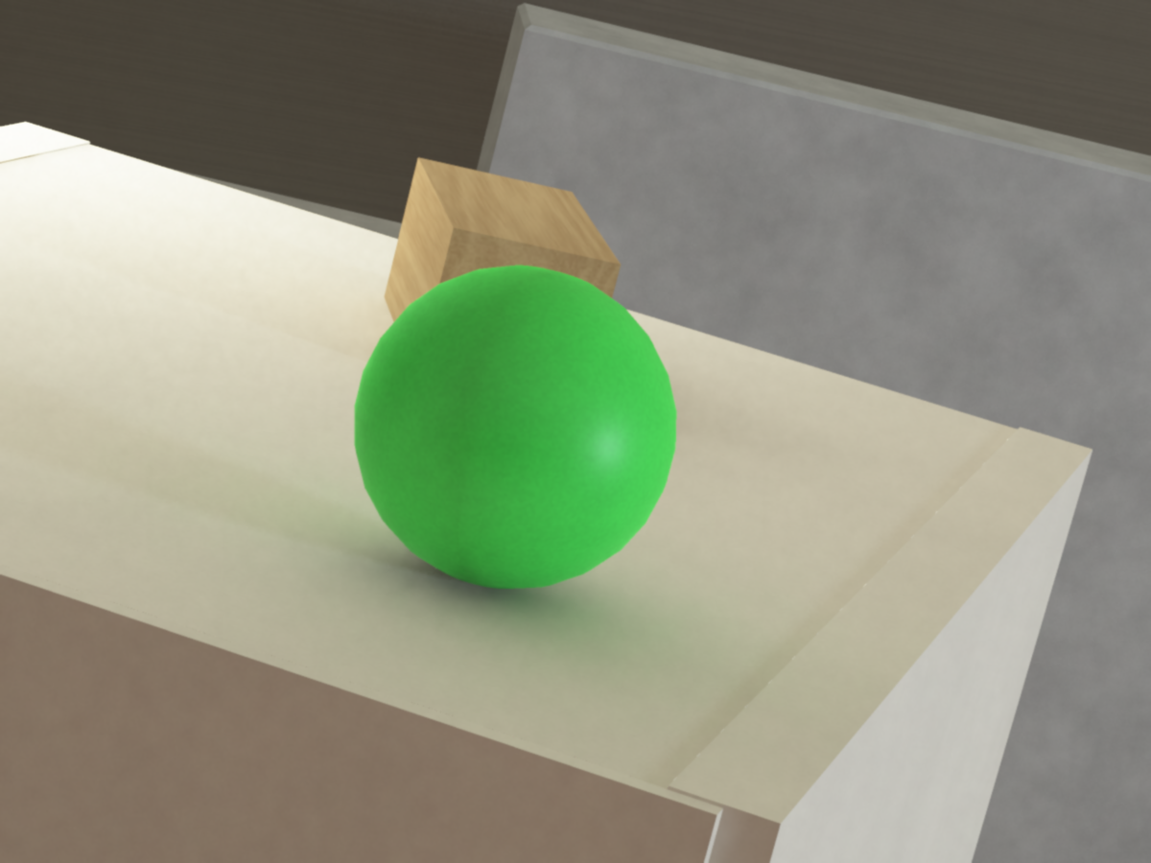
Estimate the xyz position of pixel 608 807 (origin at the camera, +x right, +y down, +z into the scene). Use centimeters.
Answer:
(0.4, 4.9, 48.9)

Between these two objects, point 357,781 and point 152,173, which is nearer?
point 357,781

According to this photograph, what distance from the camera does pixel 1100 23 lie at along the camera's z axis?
3.802 meters

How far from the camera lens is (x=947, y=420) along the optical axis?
2.503 ft

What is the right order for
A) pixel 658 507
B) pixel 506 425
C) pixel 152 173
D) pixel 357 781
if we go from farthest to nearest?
pixel 152 173
pixel 658 507
pixel 506 425
pixel 357 781

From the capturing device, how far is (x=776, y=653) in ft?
1.855

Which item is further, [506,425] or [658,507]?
[658,507]

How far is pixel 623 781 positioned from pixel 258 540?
90mm

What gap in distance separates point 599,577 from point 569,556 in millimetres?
37

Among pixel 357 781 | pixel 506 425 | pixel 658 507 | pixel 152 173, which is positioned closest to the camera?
pixel 357 781

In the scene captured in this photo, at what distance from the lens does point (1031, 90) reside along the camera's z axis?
12.449 ft

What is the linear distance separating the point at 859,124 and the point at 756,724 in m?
2.132

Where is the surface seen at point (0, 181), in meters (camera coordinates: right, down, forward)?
(-0.117, -0.051, 0.756)

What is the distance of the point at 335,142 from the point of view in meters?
3.509

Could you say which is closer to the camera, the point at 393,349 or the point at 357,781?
the point at 357,781

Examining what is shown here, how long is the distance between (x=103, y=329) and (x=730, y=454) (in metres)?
0.117

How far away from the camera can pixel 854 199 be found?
2.648m

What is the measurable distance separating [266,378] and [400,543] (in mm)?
89

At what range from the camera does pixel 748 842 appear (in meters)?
0.488

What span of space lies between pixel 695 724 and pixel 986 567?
14.0cm

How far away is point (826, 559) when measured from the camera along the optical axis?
628 mm

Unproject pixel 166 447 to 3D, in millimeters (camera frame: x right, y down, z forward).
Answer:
(-65, 3, 592)

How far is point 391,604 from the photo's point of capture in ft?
1.770
